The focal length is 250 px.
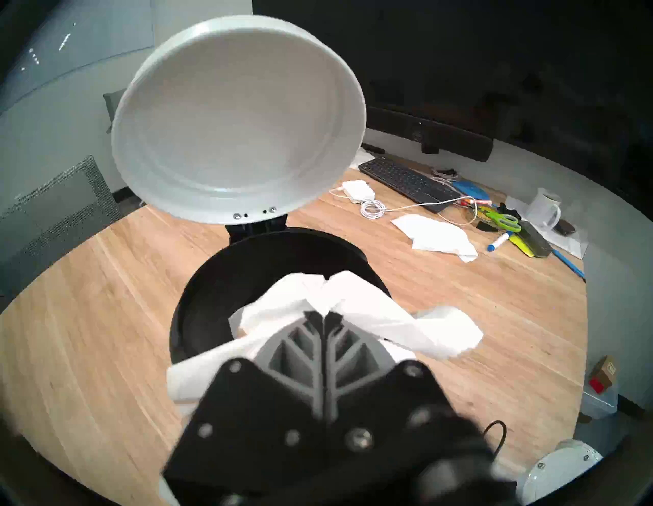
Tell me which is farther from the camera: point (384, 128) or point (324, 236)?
point (384, 128)

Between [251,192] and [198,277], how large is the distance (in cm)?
10.3

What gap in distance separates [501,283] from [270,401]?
611 millimetres

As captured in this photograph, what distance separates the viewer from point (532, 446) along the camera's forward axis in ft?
0.908

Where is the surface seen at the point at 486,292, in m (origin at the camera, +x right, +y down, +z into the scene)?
(0.343, 0.087, 0.498)

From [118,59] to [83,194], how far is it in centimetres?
183.0

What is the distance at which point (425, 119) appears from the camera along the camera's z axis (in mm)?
744

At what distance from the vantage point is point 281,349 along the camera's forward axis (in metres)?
0.094

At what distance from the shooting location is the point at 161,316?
42.7 cm

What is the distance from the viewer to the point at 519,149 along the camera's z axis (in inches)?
28.16

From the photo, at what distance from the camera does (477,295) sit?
19.36 inches

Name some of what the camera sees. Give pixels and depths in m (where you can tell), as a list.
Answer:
- tabletop [88, 318]: 0.406 m
- lid [239, 120]: 0.180 m
- tissue [356, 310]

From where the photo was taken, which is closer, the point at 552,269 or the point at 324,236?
the point at 324,236

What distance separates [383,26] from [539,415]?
3.371ft

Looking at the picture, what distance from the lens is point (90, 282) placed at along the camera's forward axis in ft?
1.535

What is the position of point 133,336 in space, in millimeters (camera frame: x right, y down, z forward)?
(-341, 151, 393)

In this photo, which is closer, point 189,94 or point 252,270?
point 189,94

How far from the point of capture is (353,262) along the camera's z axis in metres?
0.214
